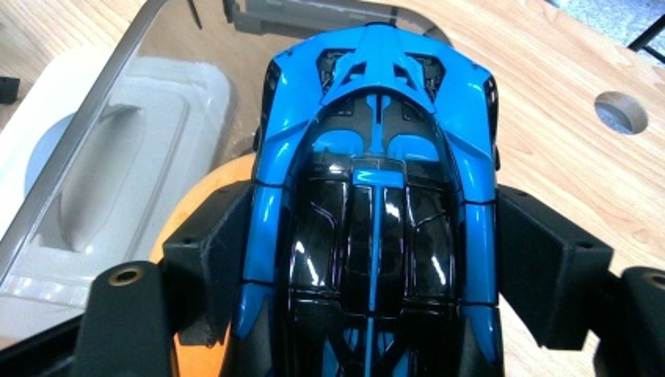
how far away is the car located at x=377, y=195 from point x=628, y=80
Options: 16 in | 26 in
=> 16 in
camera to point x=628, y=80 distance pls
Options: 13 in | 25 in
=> 13 in
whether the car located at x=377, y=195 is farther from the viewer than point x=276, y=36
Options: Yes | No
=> No
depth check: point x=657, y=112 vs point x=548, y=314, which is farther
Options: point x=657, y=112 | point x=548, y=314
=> point x=657, y=112
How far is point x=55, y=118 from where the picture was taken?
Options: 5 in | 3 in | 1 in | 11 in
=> 11 in
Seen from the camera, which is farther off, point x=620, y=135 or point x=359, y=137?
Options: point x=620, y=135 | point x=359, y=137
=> point x=620, y=135
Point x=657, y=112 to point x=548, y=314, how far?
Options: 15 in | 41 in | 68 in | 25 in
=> 15 in
